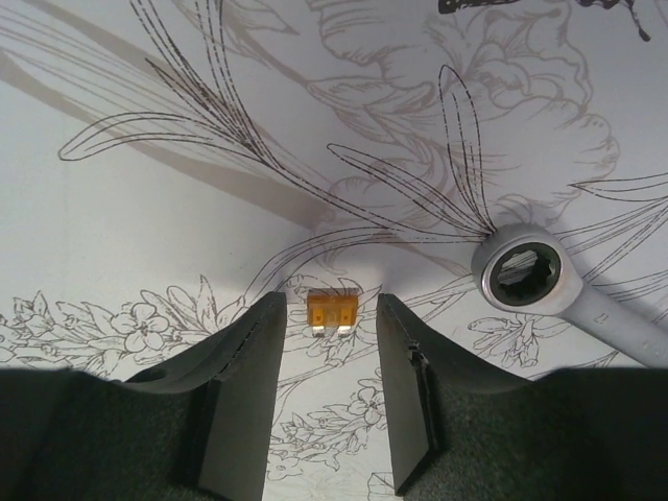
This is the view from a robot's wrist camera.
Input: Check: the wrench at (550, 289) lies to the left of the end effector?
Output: no
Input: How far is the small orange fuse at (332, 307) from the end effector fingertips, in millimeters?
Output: roughly 7 mm
